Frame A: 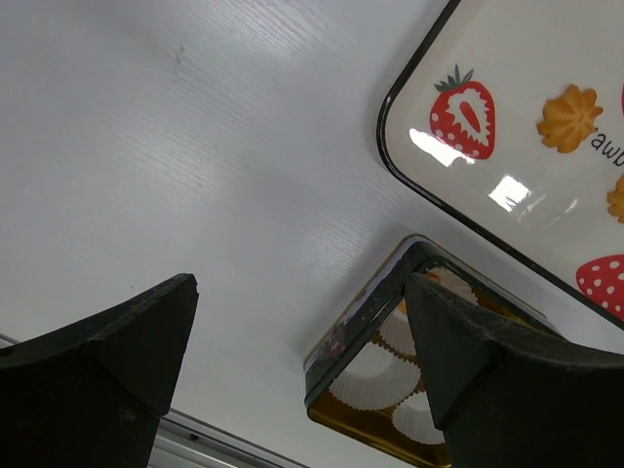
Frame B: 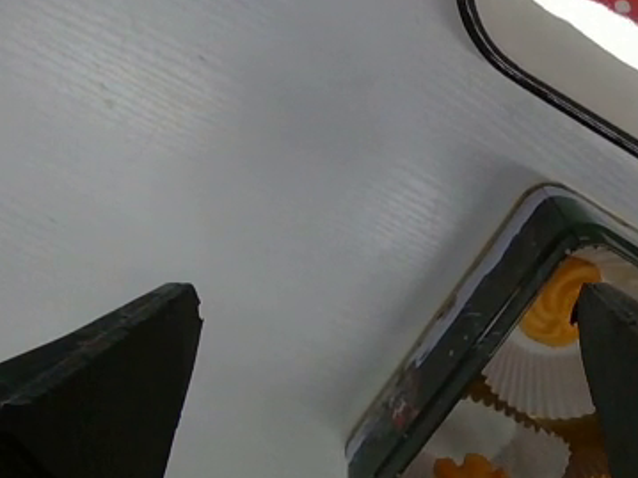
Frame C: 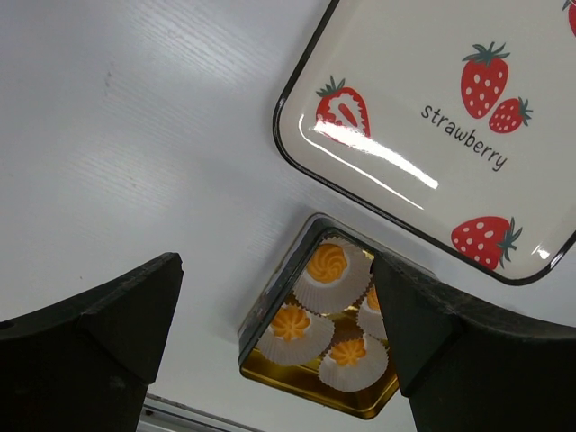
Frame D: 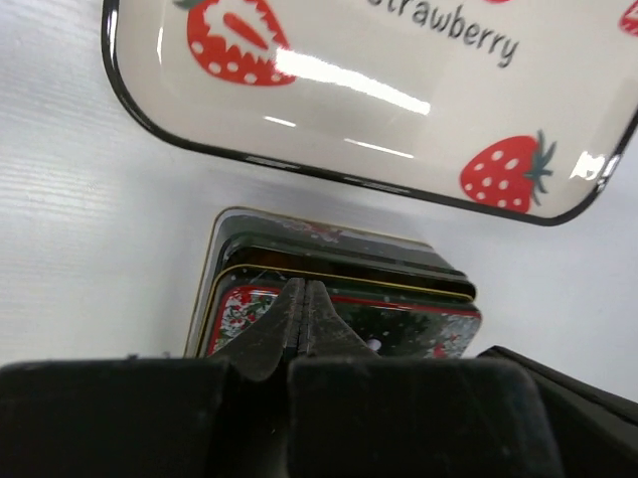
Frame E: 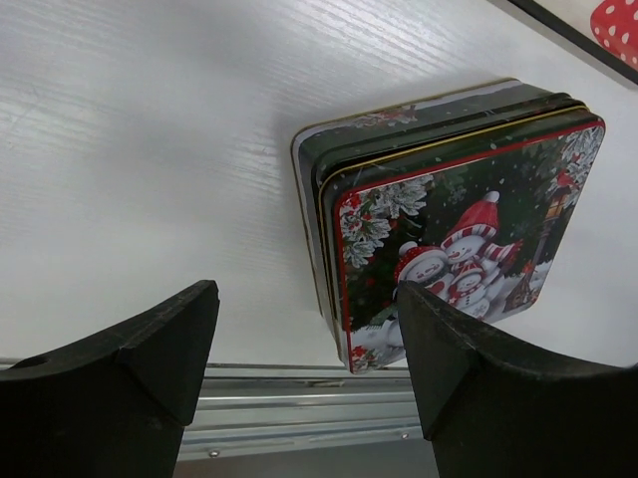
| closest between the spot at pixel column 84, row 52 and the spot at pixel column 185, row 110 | spot at pixel column 84, row 52 |
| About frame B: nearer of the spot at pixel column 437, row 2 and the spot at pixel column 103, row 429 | spot at pixel column 103, row 429 |
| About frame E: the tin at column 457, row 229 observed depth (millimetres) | 228 |
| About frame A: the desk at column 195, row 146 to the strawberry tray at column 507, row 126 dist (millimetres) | 228 |
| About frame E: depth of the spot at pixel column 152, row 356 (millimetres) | 93 |
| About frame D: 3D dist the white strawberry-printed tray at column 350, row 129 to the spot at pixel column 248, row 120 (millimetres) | 63 |
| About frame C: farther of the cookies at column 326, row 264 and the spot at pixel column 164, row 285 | cookies at column 326, row 264 |
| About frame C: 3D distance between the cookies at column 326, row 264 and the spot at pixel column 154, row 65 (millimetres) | 234 |
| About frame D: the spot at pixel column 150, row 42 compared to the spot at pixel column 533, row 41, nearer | spot at pixel column 150, row 42 |
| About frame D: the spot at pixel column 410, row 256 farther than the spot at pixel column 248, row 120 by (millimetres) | 42 |
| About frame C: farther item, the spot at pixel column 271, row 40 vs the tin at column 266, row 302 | tin at column 266, row 302 |
